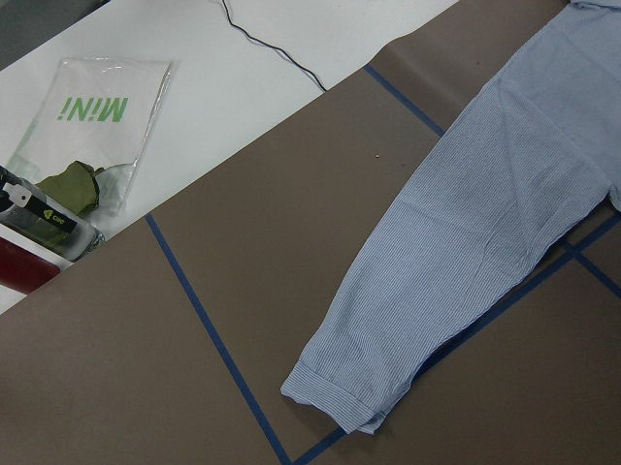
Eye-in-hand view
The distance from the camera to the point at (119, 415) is 0.546 m.
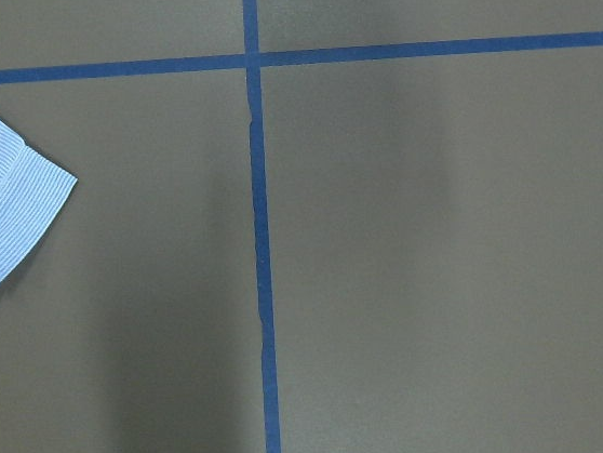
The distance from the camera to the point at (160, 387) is 0.342 m.
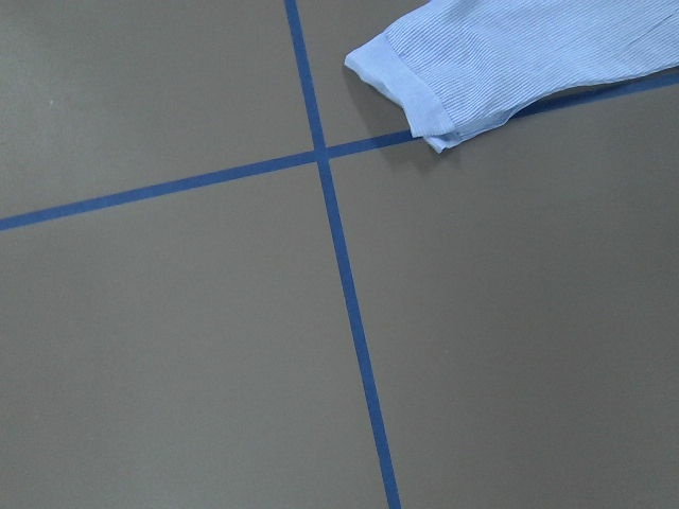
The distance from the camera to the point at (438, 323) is 0.408 m.
